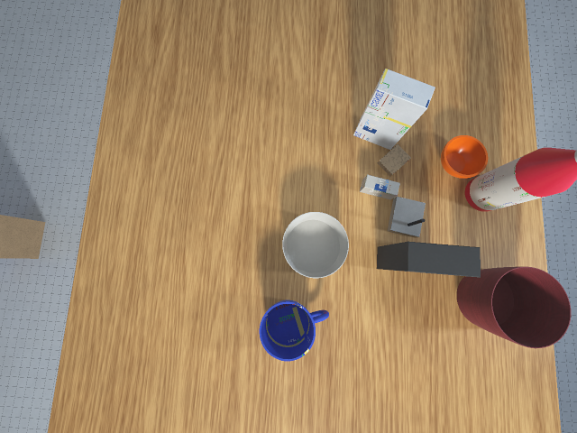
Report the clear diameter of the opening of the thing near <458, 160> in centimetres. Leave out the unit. 7.3
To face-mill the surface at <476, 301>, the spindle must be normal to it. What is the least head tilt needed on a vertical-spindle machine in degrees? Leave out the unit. 87
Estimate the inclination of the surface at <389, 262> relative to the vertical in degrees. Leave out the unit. 0
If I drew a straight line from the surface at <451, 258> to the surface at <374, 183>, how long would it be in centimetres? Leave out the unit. 18.5
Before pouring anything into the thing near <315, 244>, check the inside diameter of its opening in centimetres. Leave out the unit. 11.0
